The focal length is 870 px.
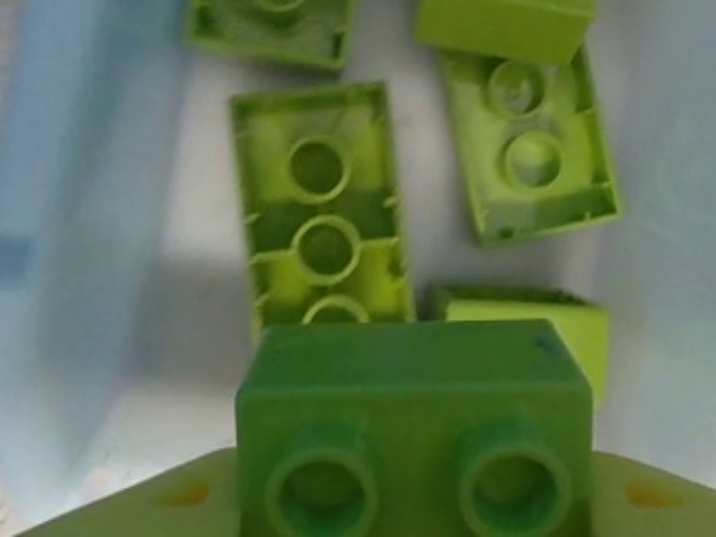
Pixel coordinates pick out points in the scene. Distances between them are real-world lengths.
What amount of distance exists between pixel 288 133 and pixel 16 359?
7.2cm

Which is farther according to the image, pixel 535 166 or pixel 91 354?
pixel 535 166

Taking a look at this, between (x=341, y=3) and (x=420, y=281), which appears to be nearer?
(x=341, y=3)

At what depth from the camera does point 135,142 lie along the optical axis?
0.151m

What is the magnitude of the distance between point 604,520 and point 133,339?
128 mm

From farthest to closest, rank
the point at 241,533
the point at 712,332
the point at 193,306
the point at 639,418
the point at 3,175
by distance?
the point at 193,306, the point at 639,418, the point at 712,332, the point at 3,175, the point at 241,533

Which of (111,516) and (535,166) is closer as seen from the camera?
(111,516)

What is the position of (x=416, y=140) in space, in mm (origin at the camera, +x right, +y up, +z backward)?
(13, 29, -193)

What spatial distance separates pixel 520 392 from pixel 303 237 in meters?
0.103

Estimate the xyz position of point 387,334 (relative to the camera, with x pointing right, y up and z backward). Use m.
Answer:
(0.003, -0.006, -0.088)

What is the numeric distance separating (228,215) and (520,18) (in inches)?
3.00

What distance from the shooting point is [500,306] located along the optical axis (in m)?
0.179

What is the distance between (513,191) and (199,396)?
3.21 inches

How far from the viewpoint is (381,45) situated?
19.0 cm

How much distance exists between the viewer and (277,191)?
0.562 ft

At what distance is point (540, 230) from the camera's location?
180mm

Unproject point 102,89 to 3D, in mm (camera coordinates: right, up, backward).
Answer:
(-36, 26, -123)

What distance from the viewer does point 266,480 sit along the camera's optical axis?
0.249 ft

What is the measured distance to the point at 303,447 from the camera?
0.239ft

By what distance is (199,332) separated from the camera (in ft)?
0.631

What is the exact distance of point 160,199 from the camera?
183mm

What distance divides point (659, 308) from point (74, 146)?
107 millimetres

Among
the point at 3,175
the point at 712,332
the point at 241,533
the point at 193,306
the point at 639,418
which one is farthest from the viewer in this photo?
the point at 193,306
